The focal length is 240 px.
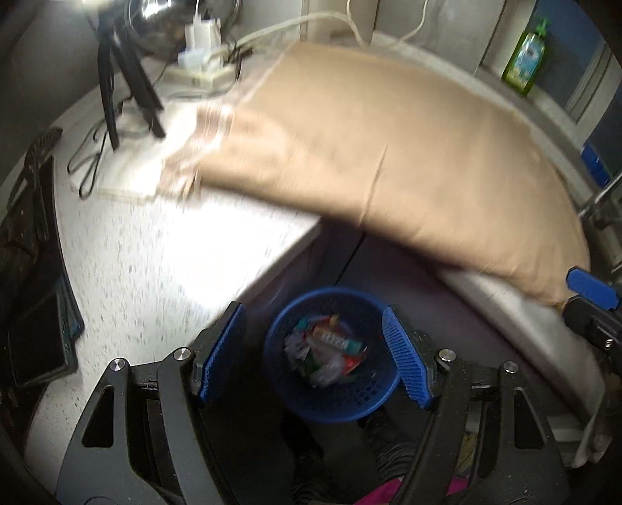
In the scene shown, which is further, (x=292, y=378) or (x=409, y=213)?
(x=292, y=378)

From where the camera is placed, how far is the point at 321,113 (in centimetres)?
26.1

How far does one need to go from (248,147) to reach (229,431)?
0.98 meters

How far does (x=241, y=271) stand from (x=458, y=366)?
0.512 feet

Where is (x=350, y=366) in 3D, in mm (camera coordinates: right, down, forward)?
(89, 284, 511)

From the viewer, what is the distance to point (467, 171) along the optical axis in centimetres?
23.7

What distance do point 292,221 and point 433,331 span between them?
0.31 meters

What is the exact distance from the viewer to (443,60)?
436mm

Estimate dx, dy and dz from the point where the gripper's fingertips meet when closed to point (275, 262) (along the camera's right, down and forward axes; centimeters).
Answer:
(-2.9, -2.2, 5.6)

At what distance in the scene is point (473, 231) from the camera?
0.606ft

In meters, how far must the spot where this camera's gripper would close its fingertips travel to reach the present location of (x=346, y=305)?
0.38

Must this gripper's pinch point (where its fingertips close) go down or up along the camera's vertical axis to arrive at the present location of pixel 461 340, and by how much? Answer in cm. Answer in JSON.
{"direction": "down", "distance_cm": 10.9}

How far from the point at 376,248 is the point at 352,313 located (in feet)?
0.84

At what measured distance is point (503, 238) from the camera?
0.608 feet

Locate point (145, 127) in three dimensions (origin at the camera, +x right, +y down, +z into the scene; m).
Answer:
(-0.234, -0.166, 0.246)

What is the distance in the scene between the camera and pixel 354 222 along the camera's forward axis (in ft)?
0.61

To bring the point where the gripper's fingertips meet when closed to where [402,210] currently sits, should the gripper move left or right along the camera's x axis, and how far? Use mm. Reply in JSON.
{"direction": "right", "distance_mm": 73}

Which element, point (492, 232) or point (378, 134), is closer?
point (492, 232)

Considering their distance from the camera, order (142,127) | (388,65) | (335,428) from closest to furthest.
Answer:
(142,127) < (388,65) < (335,428)

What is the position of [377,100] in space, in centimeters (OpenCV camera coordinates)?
(9.6, -21.5, 29.7)

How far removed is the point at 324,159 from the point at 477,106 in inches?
17.67

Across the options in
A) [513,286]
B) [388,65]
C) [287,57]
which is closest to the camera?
[513,286]

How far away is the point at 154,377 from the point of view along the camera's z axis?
6.3 centimetres

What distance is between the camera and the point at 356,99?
0.29m

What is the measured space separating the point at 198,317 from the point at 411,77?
0.54 meters

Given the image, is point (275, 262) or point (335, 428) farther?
point (335, 428)

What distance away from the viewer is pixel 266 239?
192 mm
